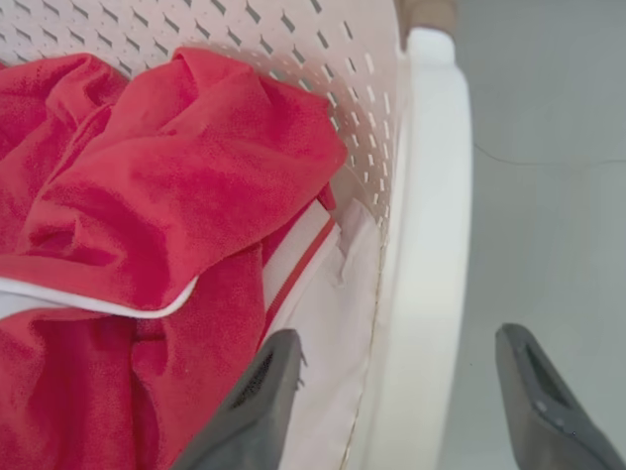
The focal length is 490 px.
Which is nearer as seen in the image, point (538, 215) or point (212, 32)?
point (212, 32)

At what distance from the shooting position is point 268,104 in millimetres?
164

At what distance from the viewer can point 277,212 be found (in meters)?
0.15

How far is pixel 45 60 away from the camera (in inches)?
8.33

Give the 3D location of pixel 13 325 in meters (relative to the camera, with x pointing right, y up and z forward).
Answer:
(-0.079, -0.024, 0.139)

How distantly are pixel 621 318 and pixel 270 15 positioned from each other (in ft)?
0.60

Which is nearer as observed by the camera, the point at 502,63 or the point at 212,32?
the point at 212,32

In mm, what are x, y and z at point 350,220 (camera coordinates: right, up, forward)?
(14, 5, 177)

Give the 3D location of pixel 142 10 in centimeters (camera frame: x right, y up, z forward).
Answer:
(-5.7, 7.5, 17.6)

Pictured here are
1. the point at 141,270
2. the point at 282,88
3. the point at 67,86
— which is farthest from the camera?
the point at 67,86

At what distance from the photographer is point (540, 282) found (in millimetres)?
200

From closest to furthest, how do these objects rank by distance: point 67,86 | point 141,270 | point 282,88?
point 141,270 < point 282,88 < point 67,86

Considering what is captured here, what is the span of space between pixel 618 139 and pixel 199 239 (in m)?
0.18

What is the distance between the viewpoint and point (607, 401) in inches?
7.33

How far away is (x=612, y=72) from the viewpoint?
0.21 m

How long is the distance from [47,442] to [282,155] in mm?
107

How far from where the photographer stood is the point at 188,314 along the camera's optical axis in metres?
0.15

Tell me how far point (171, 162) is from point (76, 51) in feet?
0.32

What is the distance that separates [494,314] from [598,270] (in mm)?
50

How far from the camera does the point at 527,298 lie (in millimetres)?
200

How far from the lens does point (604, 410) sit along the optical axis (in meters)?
0.19

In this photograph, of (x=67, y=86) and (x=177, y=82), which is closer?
(x=177, y=82)

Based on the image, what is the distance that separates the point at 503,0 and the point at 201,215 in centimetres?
18.1
